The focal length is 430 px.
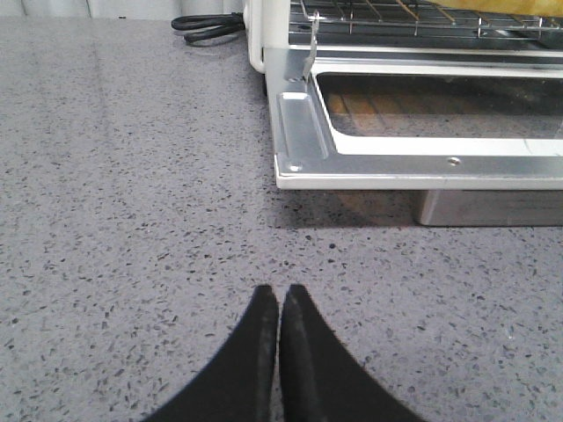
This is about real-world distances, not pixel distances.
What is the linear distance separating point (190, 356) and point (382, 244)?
102mm

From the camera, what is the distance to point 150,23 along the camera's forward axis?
540mm

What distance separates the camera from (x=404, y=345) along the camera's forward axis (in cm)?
16.4

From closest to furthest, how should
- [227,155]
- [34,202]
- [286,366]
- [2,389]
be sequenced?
[286,366], [2,389], [34,202], [227,155]

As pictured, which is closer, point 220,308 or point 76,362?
point 76,362

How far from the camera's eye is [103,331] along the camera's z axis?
165 mm

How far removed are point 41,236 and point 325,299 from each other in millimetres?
137

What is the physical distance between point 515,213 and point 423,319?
8.5 cm

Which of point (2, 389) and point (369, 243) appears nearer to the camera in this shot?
point (2, 389)

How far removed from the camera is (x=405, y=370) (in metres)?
0.155

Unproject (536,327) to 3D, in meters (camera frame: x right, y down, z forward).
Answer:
(0.099, 0.052, 0.171)

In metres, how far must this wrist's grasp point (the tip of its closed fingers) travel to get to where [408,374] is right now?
0.066

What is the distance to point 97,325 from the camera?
16.7cm

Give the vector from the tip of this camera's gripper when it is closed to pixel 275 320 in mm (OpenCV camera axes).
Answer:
(-1, -6, -25)

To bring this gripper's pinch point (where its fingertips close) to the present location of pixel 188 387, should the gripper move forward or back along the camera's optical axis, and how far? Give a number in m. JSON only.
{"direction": "back", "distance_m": 0.048}

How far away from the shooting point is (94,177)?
0.251 metres

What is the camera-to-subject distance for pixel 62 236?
0.208 m

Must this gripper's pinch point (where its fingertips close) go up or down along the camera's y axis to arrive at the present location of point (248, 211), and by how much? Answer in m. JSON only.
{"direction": "up", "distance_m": 0.024}

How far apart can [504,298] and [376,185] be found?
0.233ft

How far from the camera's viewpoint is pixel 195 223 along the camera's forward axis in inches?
8.58

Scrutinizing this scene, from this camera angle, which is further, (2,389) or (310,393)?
(2,389)

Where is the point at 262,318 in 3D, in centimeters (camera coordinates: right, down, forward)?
(-0.4, 2.6, 9.2)

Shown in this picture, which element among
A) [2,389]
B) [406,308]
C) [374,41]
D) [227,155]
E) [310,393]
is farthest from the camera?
[374,41]

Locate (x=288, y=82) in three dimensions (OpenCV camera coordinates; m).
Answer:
(0.004, -0.070, 0.273)

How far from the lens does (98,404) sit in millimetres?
143

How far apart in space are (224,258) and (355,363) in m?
0.128

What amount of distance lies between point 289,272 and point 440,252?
0.073 m
